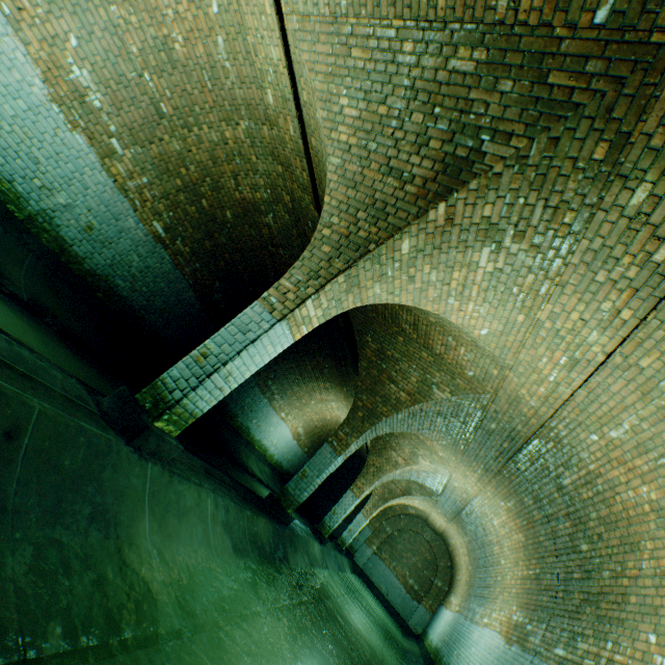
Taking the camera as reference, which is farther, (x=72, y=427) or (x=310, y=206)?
(x=310, y=206)

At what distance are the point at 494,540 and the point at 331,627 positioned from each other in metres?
6.01

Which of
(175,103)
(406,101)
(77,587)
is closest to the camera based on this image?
(77,587)

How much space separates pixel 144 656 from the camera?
2.11m

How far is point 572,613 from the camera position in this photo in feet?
16.8

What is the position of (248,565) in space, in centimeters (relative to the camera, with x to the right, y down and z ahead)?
(-111, 309, 441)

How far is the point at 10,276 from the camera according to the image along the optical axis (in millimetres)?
4992

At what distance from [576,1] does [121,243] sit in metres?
7.48

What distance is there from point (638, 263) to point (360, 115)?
3250 millimetres

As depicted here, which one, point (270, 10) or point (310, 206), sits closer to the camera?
point (270, 10)

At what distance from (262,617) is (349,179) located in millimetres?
5479

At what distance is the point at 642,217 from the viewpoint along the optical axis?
2.75 metres

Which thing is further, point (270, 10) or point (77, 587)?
point (270, 10)

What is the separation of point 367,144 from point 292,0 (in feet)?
6.44

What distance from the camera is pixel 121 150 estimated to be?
593 centimetres

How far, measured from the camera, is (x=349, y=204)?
4070 mm

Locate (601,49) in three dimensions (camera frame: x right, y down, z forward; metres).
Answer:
(1.92, -2.03, 2.38)

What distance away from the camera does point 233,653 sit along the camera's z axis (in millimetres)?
2969

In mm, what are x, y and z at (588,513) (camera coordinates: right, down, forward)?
(3990, 2825, 5180)

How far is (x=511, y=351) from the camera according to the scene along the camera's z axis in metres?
5.02

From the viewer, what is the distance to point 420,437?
10633 mm

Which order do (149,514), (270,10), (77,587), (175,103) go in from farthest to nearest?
1. (175,103)
2. (270,10)
3. (149,514)
4. (77,587)

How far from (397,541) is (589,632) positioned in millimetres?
16760
